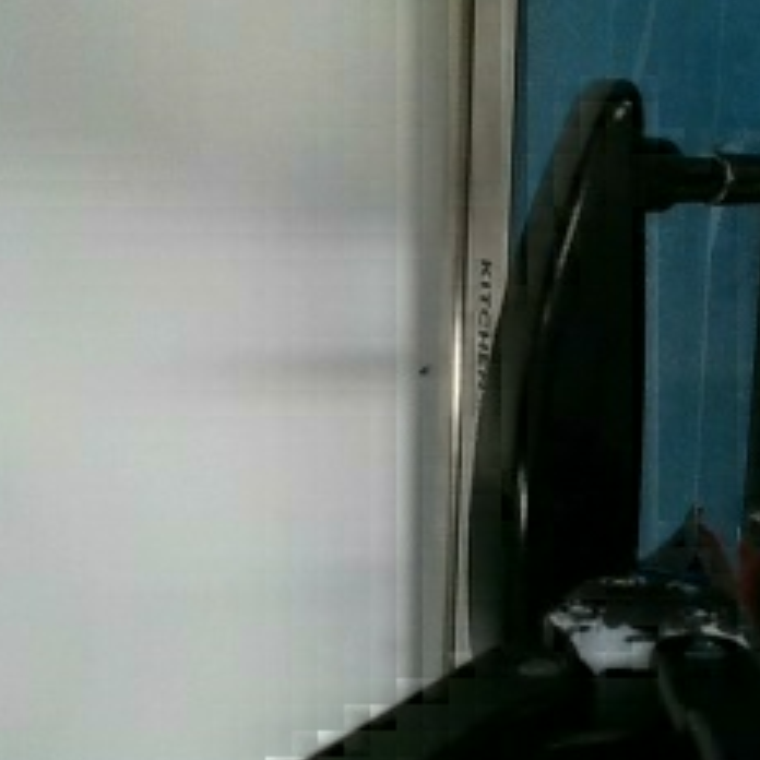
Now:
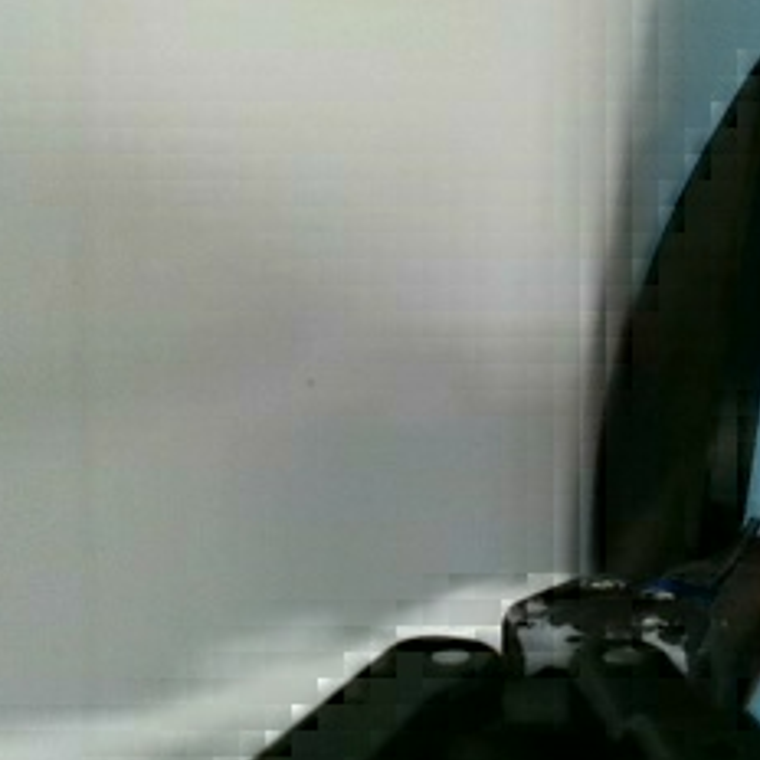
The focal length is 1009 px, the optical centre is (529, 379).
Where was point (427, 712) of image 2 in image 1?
on the gripper
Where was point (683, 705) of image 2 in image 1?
on the gripper
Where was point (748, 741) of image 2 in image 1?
on the gripper
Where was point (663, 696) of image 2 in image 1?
on the gripper
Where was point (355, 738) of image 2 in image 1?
on the gripper
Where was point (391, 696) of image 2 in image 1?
on the gripper
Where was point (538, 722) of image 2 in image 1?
on the gripper
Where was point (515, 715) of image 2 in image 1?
on the gripper
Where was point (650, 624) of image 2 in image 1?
on the gripper
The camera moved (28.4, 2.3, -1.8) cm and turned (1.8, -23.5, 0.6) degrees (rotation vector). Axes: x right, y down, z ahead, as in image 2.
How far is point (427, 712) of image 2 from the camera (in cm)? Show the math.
In image 1: it moves with the camera, so can't triangulate
Depth by eye ≈ 9.8 cm
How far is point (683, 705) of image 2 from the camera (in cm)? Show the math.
In image 1: it moves with the camera, so can't triangulate
Depth by eye ≈ 9.3 cm
